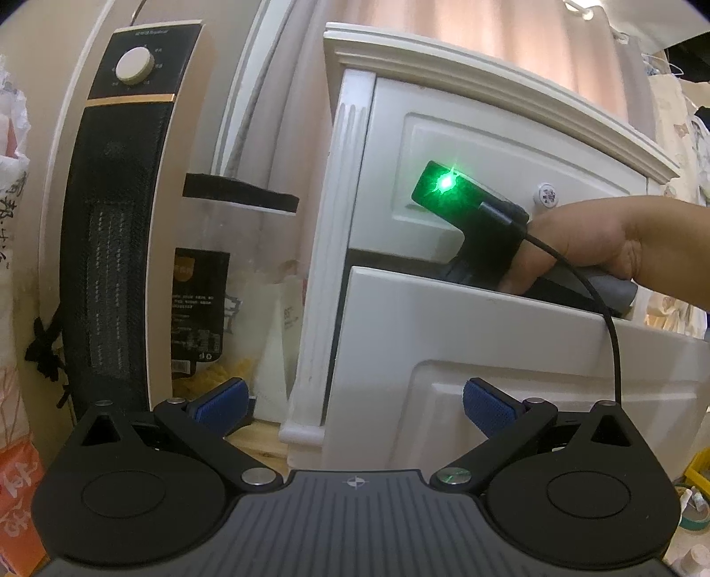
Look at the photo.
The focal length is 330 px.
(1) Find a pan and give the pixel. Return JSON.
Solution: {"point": null}
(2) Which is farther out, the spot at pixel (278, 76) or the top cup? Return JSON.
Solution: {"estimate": null}
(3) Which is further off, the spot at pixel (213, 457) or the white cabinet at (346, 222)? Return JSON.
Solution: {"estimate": "white cabinet at (346, 222)"}
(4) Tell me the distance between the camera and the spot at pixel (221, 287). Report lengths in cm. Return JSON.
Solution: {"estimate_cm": 44.8}
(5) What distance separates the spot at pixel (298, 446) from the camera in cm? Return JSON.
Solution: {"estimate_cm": 33.9}
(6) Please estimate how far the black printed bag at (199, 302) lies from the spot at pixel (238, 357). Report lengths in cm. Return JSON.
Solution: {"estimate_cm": 11.4}
